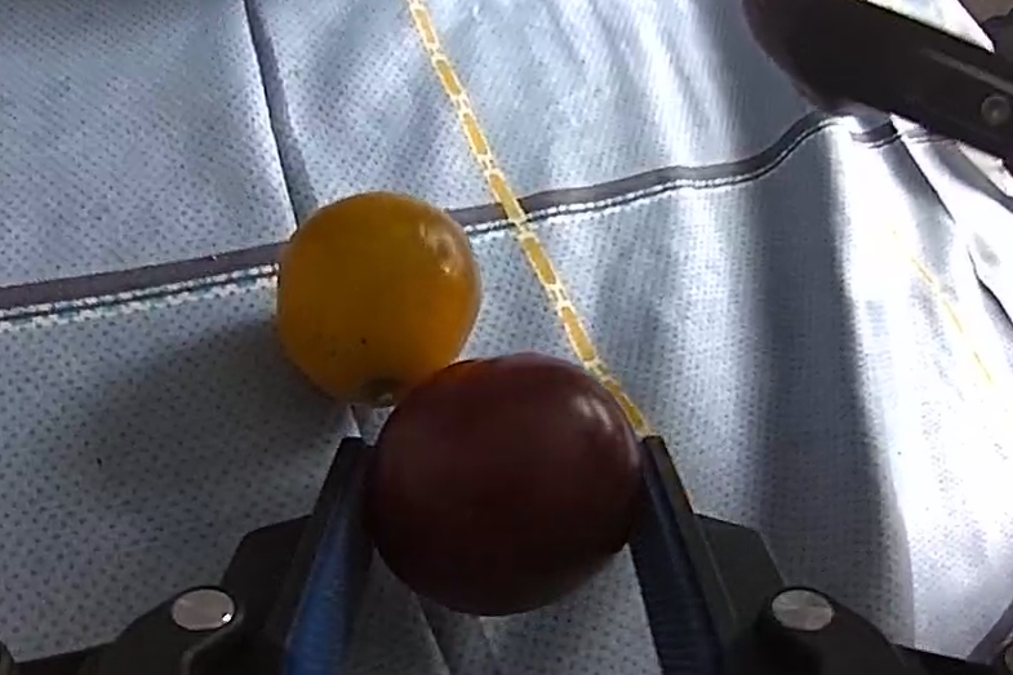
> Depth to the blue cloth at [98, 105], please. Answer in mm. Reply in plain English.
From where the picture was taken, the blue cloth at [98, 105] is about 166mm away.
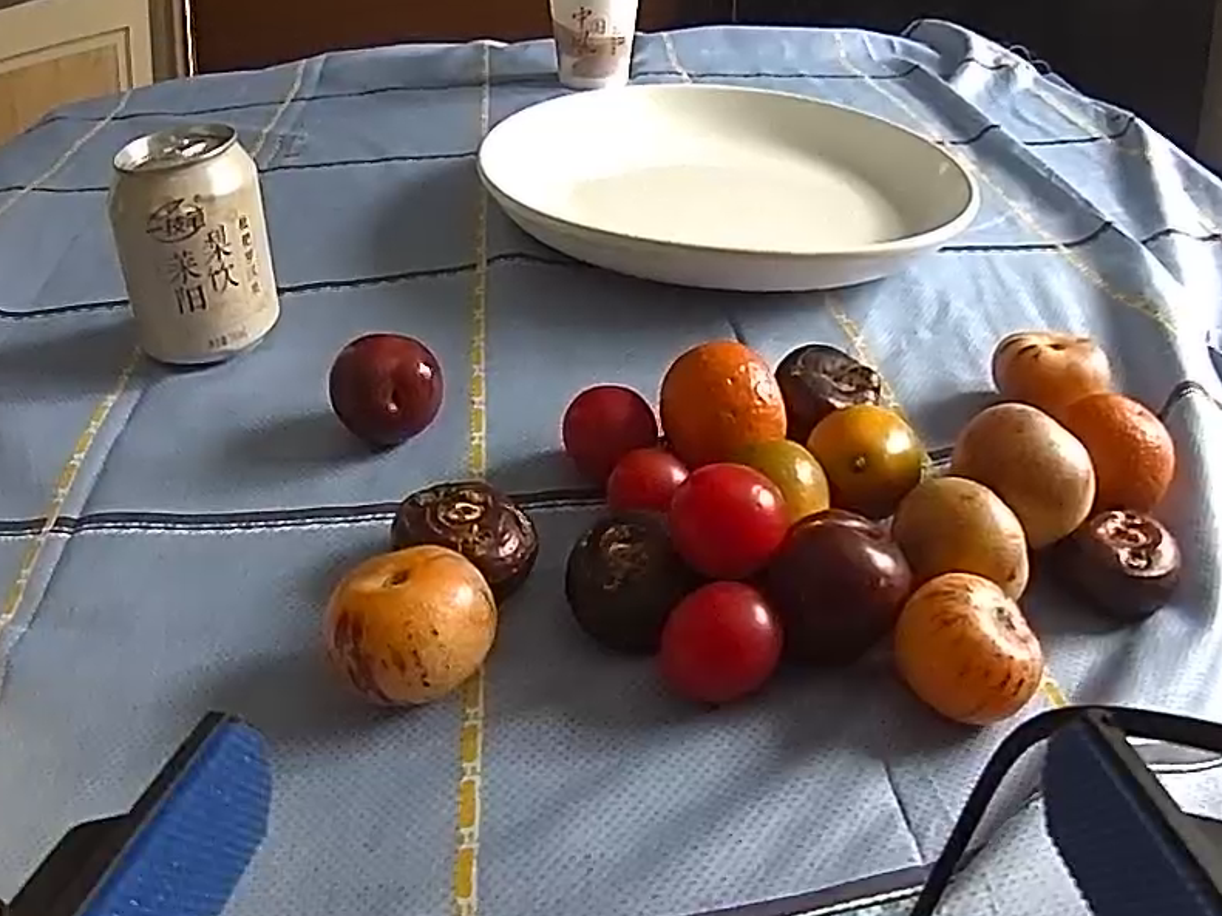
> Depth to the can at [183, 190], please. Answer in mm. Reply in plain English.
From where the picture was taken, the can at [183, 190] is about 323mm away.
